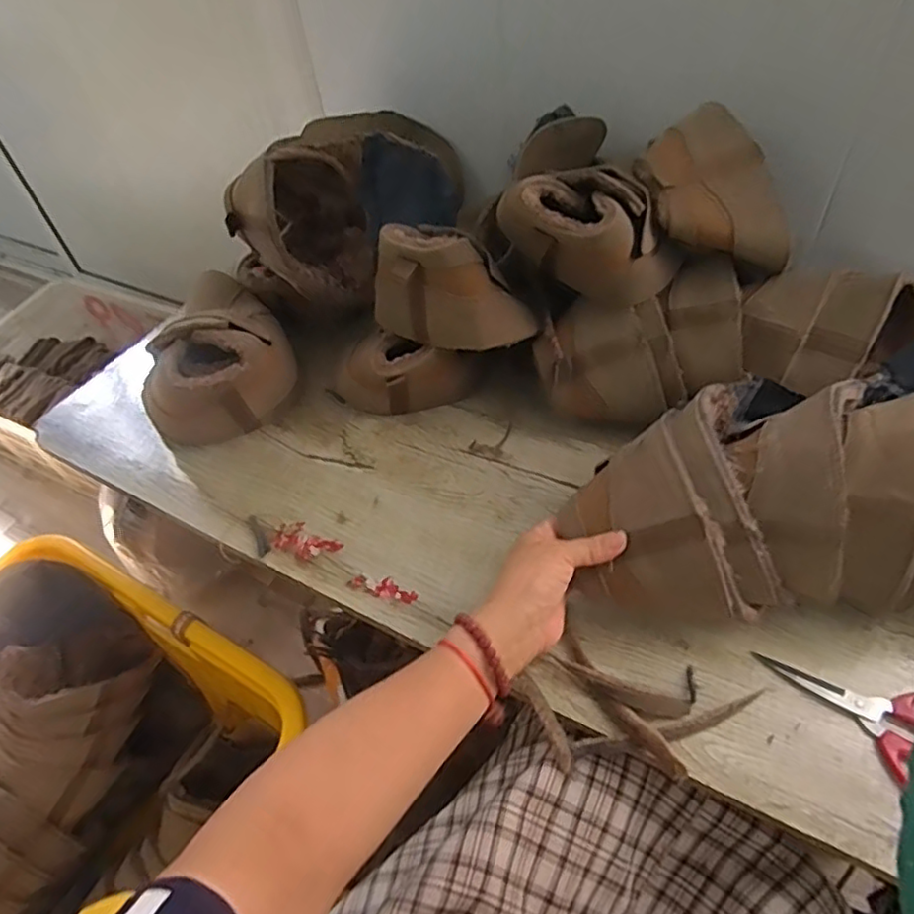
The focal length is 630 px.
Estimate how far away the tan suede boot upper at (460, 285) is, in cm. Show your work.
Edges: (375, 319), (537, 320)
Real size ~ 15.8 cm
Apparent size = sqrt((537 - 375)**2 + (320 - 319)**2) = 162 px
Depth = focal length * real size / apparent size = 630 * 15.8 / 162 = 61.4 cm
